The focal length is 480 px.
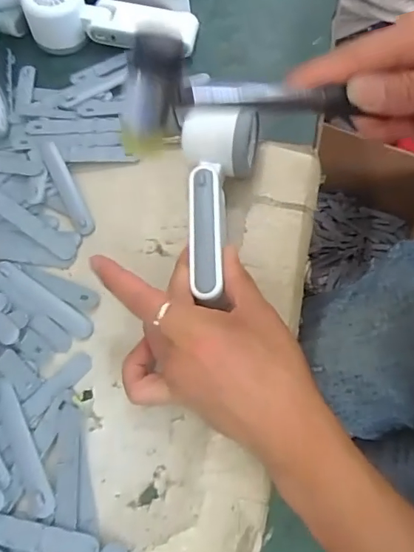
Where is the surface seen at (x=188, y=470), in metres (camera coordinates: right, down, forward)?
(-0.011, 0.125, 0.329)

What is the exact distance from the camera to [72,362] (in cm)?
36.3

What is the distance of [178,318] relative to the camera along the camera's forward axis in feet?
0.95

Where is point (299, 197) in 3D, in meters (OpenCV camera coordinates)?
(0.077, -0.066, 0.392)

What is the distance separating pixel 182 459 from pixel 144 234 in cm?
17.0

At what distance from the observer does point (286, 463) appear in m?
0.28

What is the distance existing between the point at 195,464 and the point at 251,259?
150 mm

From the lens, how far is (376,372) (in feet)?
1.40

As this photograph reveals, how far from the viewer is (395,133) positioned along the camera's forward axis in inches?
11.02

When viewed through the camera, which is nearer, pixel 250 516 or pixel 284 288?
pixel 250 516

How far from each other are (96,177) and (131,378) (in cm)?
18.9

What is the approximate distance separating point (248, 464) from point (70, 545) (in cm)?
11.7

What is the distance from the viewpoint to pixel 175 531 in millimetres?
316

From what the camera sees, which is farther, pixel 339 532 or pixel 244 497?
pixel 244 497

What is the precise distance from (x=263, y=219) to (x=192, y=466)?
188 mm

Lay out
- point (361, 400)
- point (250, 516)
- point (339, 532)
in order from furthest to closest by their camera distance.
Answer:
point (361, 400), point (250, 516), point (339, 532)

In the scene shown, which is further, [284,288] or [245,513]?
[284,288]

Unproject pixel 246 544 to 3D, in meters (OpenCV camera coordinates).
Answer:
(0.024, 0.157, 0.302)

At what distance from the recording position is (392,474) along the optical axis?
1.381 feet

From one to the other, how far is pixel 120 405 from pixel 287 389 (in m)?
0.12

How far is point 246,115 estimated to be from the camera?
379 mm

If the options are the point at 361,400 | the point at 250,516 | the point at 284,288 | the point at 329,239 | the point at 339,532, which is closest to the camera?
the point at 339,532

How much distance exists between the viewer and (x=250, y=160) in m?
0.39
